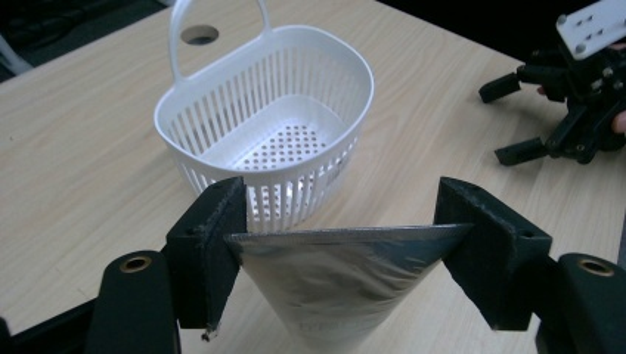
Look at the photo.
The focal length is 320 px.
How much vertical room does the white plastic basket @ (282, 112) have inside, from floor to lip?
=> about 3.9 inches
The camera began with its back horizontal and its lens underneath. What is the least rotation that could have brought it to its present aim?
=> about 35°
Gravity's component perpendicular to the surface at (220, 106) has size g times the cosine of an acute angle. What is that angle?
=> about 89°
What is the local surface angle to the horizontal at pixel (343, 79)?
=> about 85°
